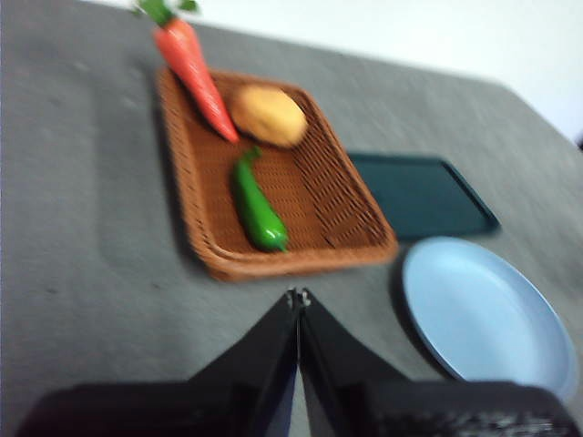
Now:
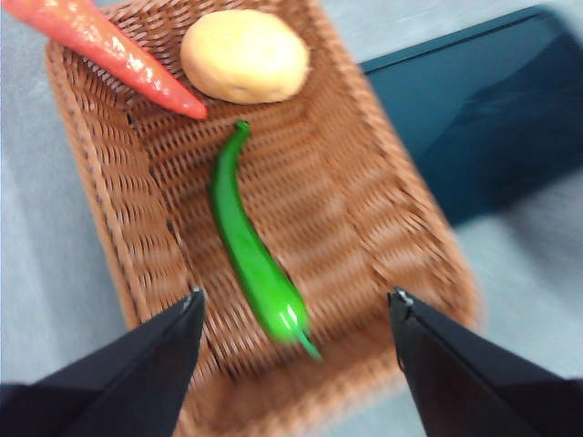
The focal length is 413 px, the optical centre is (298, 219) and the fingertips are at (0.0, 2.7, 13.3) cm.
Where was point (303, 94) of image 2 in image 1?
[299, 149]
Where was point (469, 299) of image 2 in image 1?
[388, 243]
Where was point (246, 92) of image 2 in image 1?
[267, 131]
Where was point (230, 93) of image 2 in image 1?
[258, 129]
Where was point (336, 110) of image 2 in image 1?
[320, 155]
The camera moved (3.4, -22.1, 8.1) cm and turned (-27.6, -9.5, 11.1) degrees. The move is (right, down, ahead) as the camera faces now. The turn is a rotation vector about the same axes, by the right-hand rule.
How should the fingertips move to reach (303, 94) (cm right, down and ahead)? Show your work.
Same point in image 1: (299, 149)
Lens distortion: small
Corrected for the turn = (299, 149) rotated by (27.6, 9.5, -11.1) degrees = (338, -103)
Parallax in y = -103 - 94 = -197 px
Pixels from centre = -103 - 219 = -322 px
Depth = (focal length * move down - pixels from centre * move ahead) / parallax = (413 * (-22.1) - (-322) * 8.1) / (-197) = (-9127.3 - (-2608.2)) / (-197) = -6519.1 / (-197) = 33.1 cm
Right of the camera = (x - centre x) * depth / focal length = (303 - 298) * 33.1 / 413 = 0.4 cm
Down from the camera = (y - centre y) * depth / focal length = (94 - 219) * 33.1 / 413 = -10.0 cm
Offset = (right, down, depth) - fingertips = (0.4, -10.0, 33.1) - (0.0, 2.7, 13.3) = (0.4, -12.7, 19.8) cm
Would closing now pinch that exact spot? no
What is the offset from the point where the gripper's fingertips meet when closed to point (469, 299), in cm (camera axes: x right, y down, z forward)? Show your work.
Same point in image 1: (388, 243)
Lens distortion: small
Corrected for the turn = (388, 243) rotated by (27.6, 9.5, -11.1) degrees = (460, -1)
Parallax in y = -1 - 299 = -300 px
Pixels from centre = -1 - 219 = -220 px
Depth = (focal length * move down - pixels from centre * move ahead) / parallax = (413 * (-22.1) - (-220) * 8.1) / (-300) = (-9127.3 - (-1782)) / (-300) = -7345.3 / (-300) = 24.5 cm
Right of the camera = (x - centre x) * depth / focal length = (469 - 298) * 24.5 / 413 = 10.1 cm
Down from the camera = (y - centre y) * depth / focal length = (299 - 219) * 24.5 / 413 = 4.7 cm
Offset = (right, down, depth) - fingertips = (10.1, 4.7, 24.5) - (0.0, 2.7, 13.3) = (10.1, 2.0, 11.2) cm
Would closing now pinch that exact spot? no
